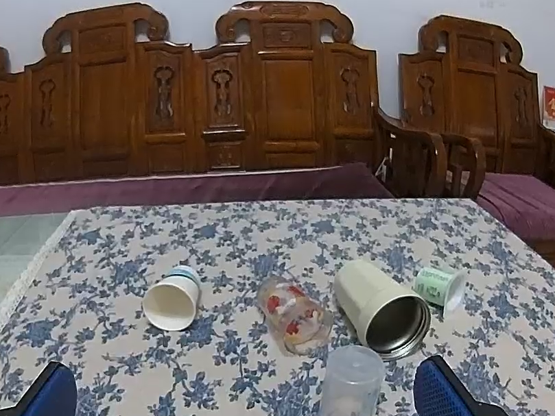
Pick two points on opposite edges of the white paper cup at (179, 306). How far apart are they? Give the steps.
True size ≈ 7.1 cm
Edge pixels: (157, 281), (193, 321)
Apparent size = √((193 - 157)² + (321 - 281)²) = 54 px
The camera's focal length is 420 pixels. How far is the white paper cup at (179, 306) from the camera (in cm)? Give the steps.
Distance from the camera = focal length × true size / apparent size = 420 × 7.1 / 54 = 55.2 cm
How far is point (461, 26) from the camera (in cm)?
142.4
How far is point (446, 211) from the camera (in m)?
0.901
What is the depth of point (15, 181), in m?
1.567
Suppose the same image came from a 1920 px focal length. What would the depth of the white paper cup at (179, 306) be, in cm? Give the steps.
Distance from the camera = focal length × true size / apparent size = 1920 × 7.1 / 54 = 252.4 cm
